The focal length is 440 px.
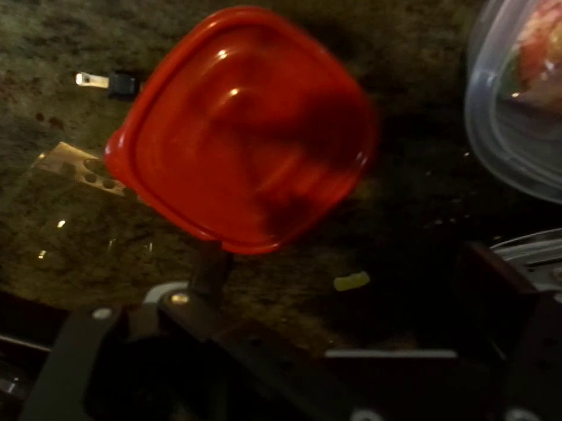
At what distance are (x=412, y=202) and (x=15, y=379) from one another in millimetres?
354

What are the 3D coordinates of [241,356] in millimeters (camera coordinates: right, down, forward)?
(-8, 29, 86)

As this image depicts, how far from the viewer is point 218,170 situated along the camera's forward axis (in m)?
0.305

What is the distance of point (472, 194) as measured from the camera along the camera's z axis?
347 mm

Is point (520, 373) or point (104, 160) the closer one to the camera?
point (520, 373)

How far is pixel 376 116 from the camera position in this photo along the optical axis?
307 millimetres

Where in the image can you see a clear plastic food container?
(483, 136)

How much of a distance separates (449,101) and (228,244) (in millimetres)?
187

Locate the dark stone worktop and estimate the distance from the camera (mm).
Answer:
(19, 32), 263 mm

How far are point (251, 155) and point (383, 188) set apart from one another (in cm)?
10.7

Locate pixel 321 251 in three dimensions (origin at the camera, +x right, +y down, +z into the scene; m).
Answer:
(0.033, 0.034, 0.367)

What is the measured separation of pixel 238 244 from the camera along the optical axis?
33.6cm

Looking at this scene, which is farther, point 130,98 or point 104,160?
point 104,160

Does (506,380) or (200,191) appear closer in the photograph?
(506,380)

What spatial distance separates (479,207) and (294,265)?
155 mm

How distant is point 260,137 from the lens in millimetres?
296

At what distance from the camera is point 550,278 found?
0.305m

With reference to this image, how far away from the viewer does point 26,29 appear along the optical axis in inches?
10.32

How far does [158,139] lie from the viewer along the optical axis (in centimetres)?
28.4
